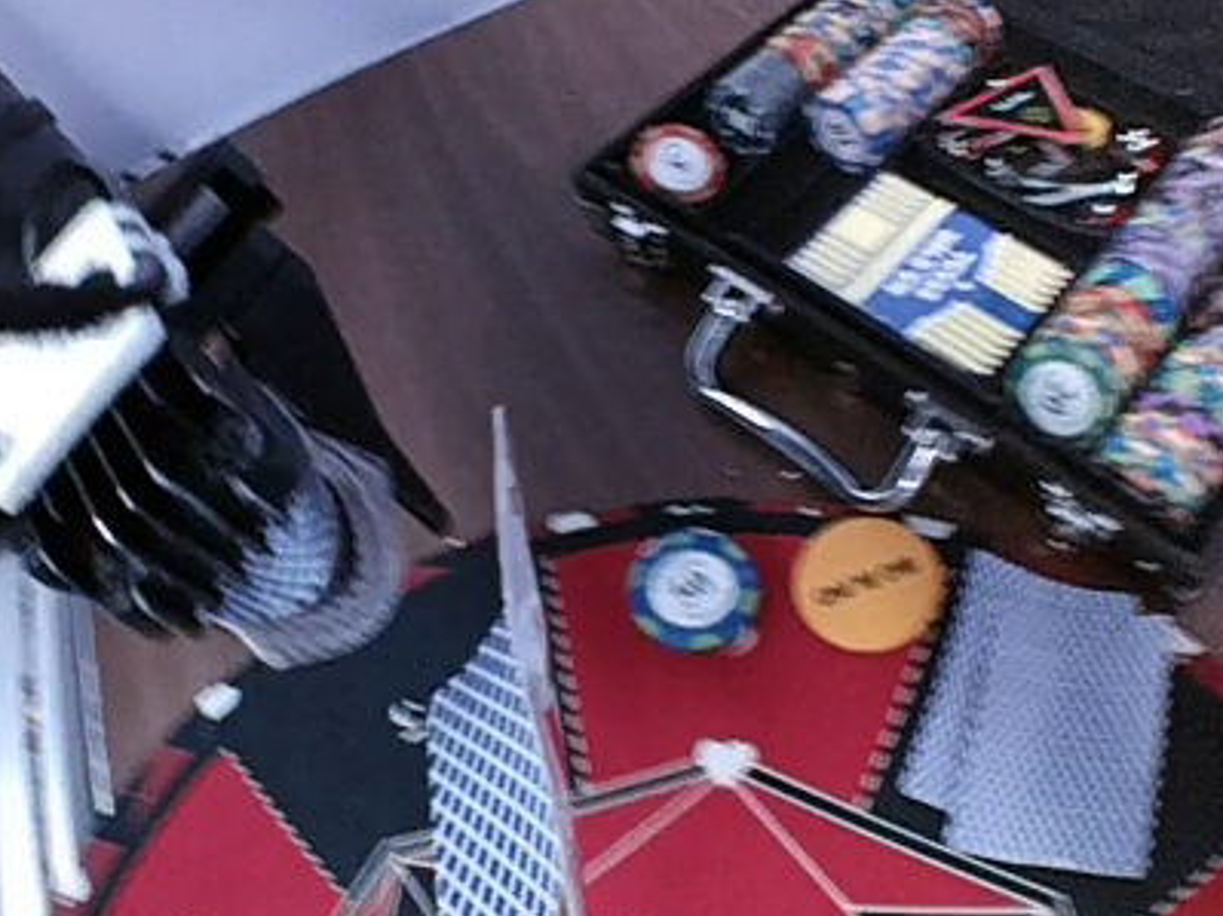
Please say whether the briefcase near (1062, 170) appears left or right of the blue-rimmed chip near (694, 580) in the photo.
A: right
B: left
A
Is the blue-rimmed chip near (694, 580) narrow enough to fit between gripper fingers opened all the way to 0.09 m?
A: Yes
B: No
A
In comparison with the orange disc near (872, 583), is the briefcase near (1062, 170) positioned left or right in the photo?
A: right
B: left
A
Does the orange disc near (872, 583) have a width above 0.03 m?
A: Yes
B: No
A
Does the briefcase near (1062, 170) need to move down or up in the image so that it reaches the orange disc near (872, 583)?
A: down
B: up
A
